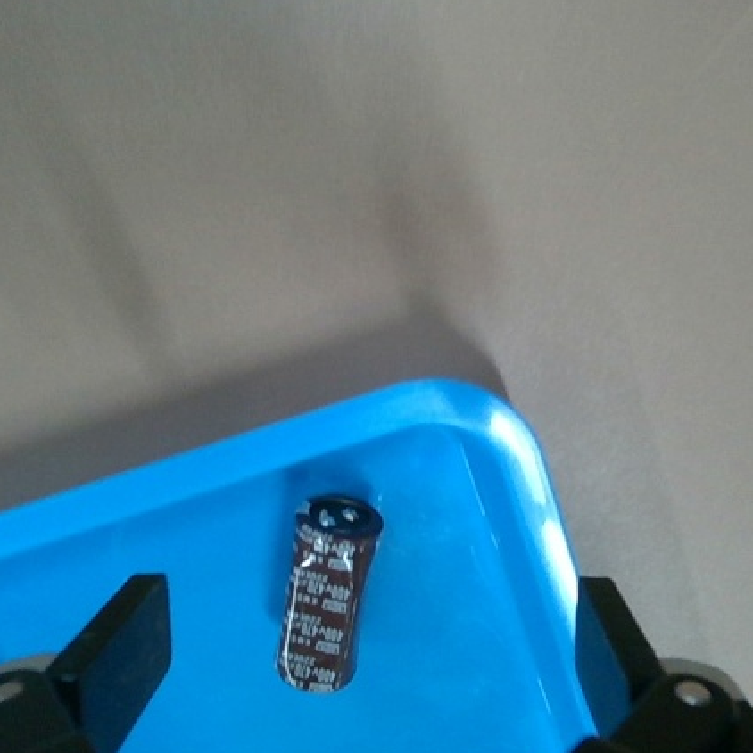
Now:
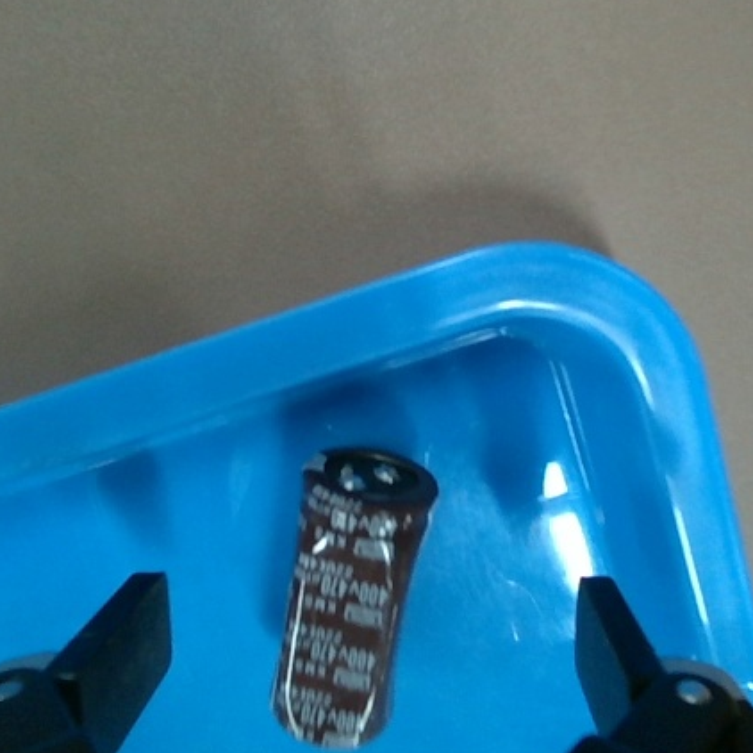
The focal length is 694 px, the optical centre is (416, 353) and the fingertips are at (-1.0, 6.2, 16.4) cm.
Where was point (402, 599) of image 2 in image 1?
[360, 595]
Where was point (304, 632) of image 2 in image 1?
[296, 617]
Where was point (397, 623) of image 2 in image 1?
[356, 611]
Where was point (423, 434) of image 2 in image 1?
[377, 489]
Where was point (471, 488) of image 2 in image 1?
[409, 522]
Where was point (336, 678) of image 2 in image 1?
[317, 647]
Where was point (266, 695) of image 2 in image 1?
[271, 658]
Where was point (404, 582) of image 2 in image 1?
[361, 584]
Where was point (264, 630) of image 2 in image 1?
[269, 617]
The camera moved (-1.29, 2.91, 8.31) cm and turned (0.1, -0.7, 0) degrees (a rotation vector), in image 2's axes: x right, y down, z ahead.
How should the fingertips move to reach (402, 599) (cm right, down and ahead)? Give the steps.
Same point in image 1: (360, 595)
Lens distortion: small
Corrected for the turn = (360, 595) rotated by (-0.1, 0.7, 0) degrees = (368, 596)
Parallax in x = 368 - 402 = -34 px
Pixels from centre = 368 - 416 = -48 px
Depth = (focal length * move right - pixels from centre * move ahead) / parallax = (694 * (-1.29) - (-48) * 8.31) / (-34) = (-895.26 - (-398.88)) / (-34) = -496.38 / (-34) = 14.6 cm
Right of the camera = (x - centre x) * depth / focal length = (402 - 416) * 14.6 / 694 = -0.3 cm
Down from the camera = (y - centre y) * depth / focal length = (599 - 353) * 14.6 / 694 = 5.2 cm
From the fingertips = (right, down, depth) - fingertips = (-0.3, 5.2, 14.6) - (-1.0, 6.2, 16.4) = (0.7, -1.0, -1.8) cm
Would the fingertips close on that exact spot? maybe
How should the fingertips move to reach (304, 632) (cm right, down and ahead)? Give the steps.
Same point in image 1: (296, 617)
Lens distortion: small, but the point shifts too little to triangulate reliably
Estimated depth: about 14.7 cm
Right of the camera = (x - centre x) * depth / focal length = (304 - 416) * 14.7 / 694 = -2.4 cm
Down from the camera = (y - centre y) * depth / focal length = (632 - 353) * 14.7 / 694 = 5.9 cm
From the fingertips = (right, down, depth) - fingertips = (-2.4, 5.9, 14.7) - (-1.0, 6.2, 16.4) = (-1.4, -0.3, -1.7) cm
Would the fingertips close on that exact spot? yes
